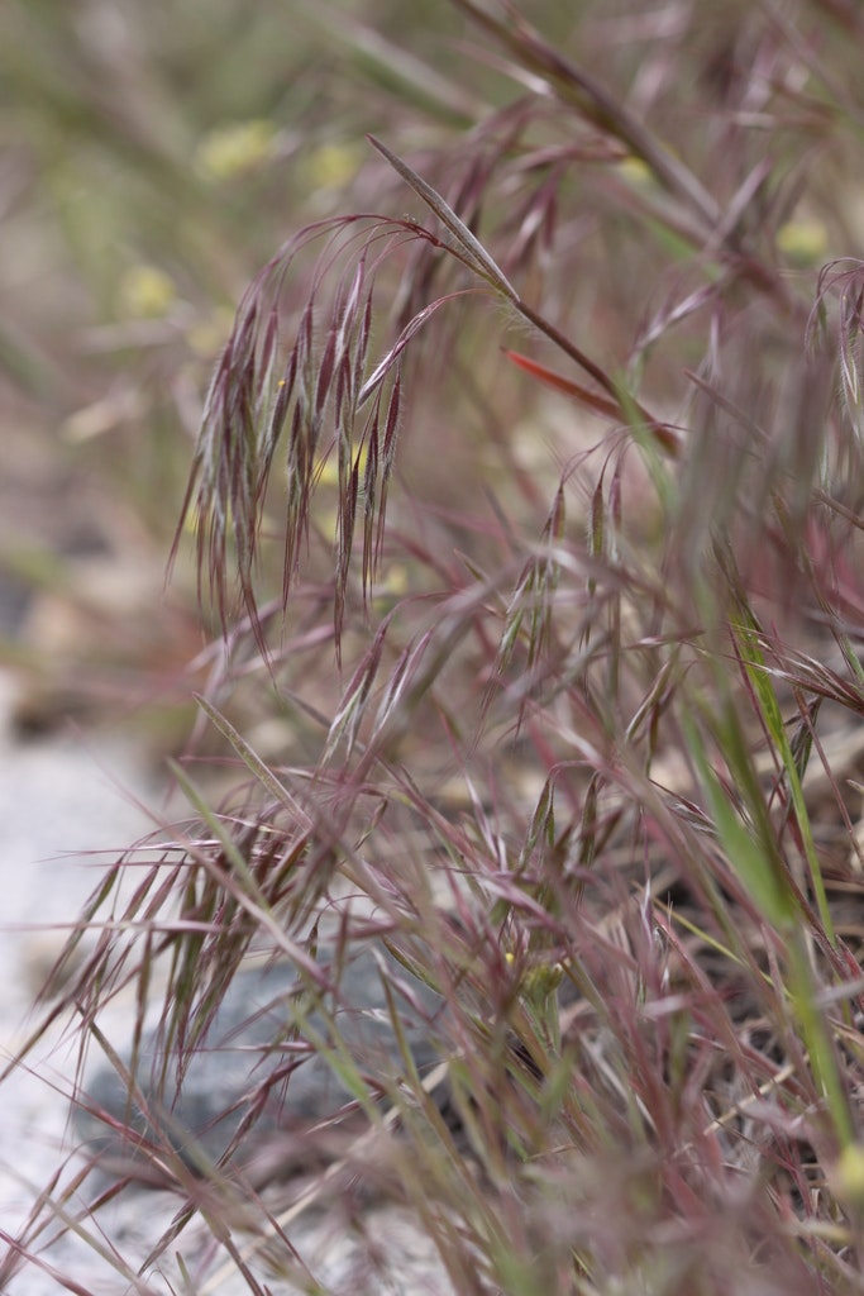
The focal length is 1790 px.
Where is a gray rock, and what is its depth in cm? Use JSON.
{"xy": [265, 1070], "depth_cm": 29.8}
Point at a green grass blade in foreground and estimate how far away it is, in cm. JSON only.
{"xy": [787, 757], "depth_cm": 23.6}
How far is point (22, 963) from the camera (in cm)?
36.4
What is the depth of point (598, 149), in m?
0.305
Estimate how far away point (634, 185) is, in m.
0.334
